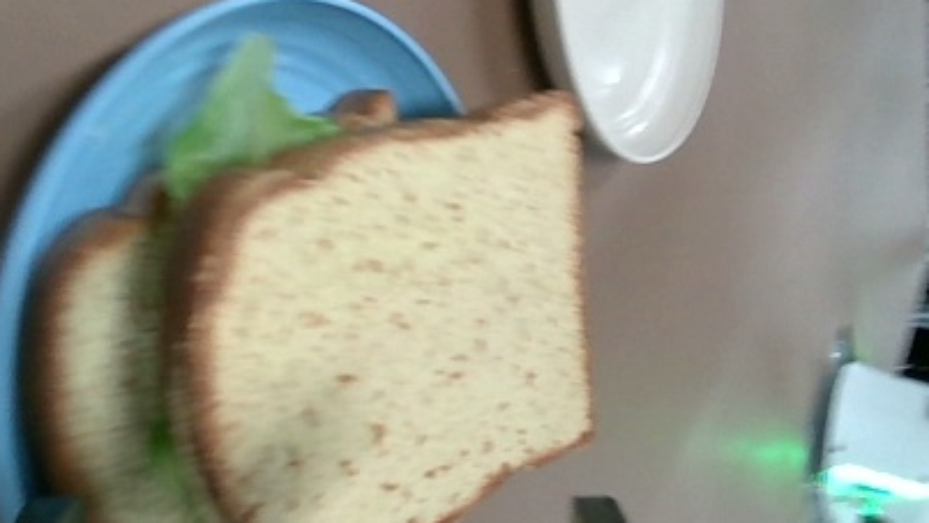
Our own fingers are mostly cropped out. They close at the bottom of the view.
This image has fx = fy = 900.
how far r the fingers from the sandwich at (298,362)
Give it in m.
roughly 0.060 m
